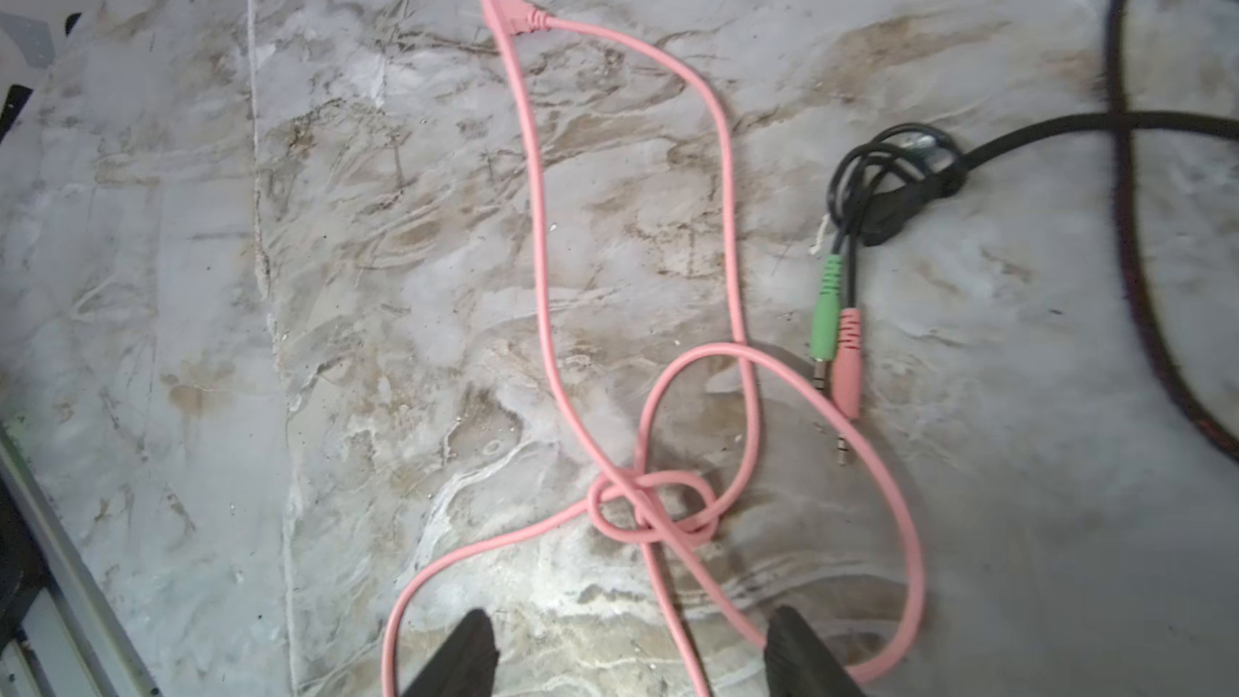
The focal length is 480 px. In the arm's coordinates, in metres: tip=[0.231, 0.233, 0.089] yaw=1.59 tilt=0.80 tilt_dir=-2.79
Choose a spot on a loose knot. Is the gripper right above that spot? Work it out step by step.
Loose knot: at (655, 514)
Spot straight below the gripper: (695, 580)
Offset right in the image ≈ -0.012 m
Offset up in the image ≈ 0.020 m
Image right, in the arm's axes = (cos(yaw), sin(yaw)) = (cos(1.59), sin(1.59)) = (-0.019, 1.000)
Image up, in the arm's axes = (-sin(yaw), cos(yaw)) = (-1.000, -0.019)
Move = offset right × image right + offset up × image up = -0.012 × (-0.019, 1.000) + 0.020 × (-1.000, -0.019) = (-0.020, -0.012) m
Goal = tip + move = (0.231, 0.233) + (-0.020, -0.012) = (0.211, 0.221) m
Length of the move = √((-0.020)² + (-0.012)²) = 0.023 m
Lined up (within 0.02 m)? 0.023 ≥ 0.02, so no
